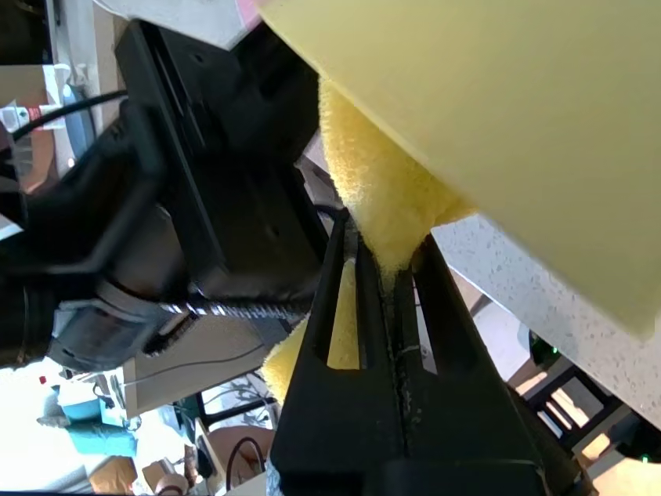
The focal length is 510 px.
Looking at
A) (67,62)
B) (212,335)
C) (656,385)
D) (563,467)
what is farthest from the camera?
(212,335)

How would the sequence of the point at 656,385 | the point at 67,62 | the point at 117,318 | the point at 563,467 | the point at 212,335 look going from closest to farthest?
1. the point at 117,318
2. the point at 656,385
3. the point at 563,467
4. the point at 67,62
5. the point at 212,335

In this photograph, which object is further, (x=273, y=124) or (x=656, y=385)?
(x=656, y=385)

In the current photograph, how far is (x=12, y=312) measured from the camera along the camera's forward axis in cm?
17.8

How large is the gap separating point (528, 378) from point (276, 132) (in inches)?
44.29

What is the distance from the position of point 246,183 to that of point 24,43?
1304 mm

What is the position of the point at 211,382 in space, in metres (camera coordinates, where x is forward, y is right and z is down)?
(1.767, -0.414, 0.466)

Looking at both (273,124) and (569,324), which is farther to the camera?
(569,324)

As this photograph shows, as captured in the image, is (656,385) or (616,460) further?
(616,460)

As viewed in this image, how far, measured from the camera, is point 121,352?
0.747ft

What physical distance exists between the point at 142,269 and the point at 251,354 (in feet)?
5.562

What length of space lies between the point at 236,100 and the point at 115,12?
0.885 meters

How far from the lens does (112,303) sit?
0.197 meters

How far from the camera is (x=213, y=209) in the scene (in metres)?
0.151

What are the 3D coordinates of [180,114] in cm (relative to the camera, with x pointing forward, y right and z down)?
(16.4, -4.9, -4.4)

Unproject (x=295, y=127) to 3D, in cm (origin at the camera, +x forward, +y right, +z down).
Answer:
(16.3, -1.1, -3.9)

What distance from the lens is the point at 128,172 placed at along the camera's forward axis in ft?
0.537

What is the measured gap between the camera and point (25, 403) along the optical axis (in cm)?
356.4

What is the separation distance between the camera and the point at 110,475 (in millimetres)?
3846

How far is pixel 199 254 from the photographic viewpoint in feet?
0.491

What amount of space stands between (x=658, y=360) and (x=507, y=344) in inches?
35.57

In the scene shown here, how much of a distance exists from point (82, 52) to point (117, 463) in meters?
3.656

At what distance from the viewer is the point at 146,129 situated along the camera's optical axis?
16.2 centimetres
